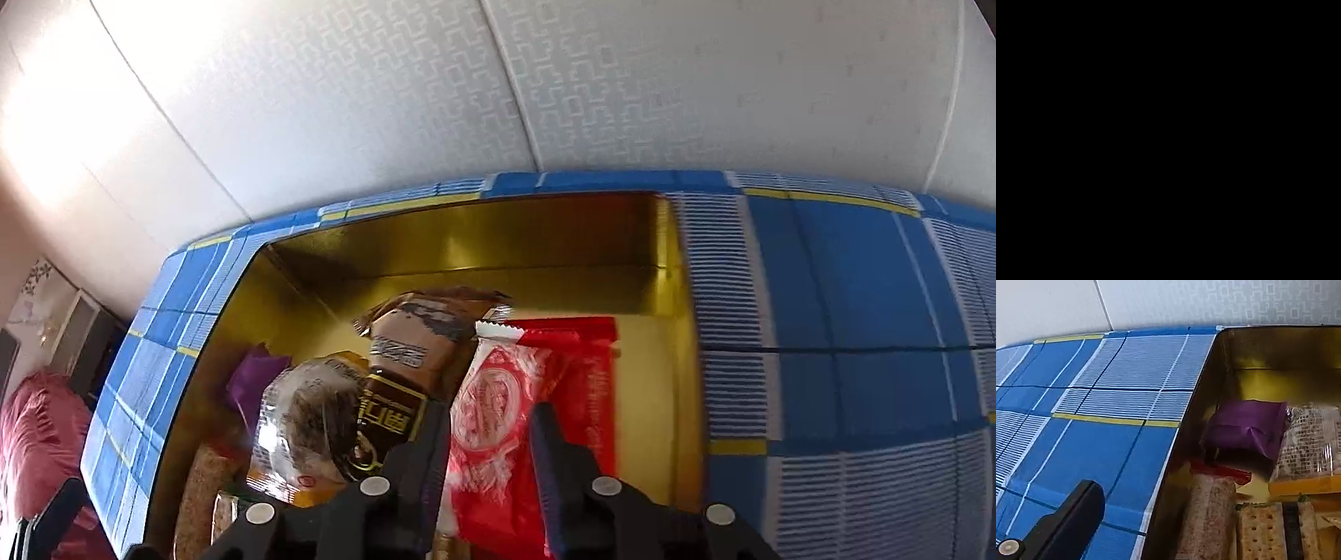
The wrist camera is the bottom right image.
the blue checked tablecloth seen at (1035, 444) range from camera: 321 millimetres
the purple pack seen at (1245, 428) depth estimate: 215 millimetres
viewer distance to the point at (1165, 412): 300 millimetres
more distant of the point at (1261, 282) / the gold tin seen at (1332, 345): the point at (1261, 282)
